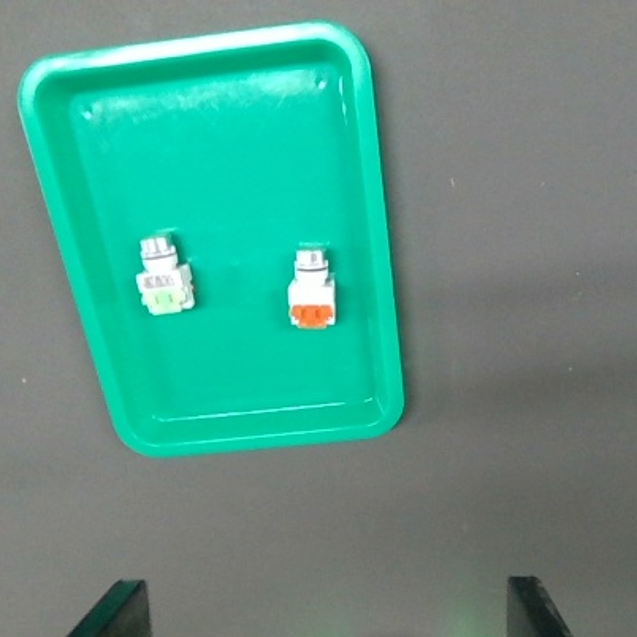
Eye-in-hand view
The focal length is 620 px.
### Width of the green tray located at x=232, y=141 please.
about 26.3 centimetres

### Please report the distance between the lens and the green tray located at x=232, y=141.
about 48.6 centimetres

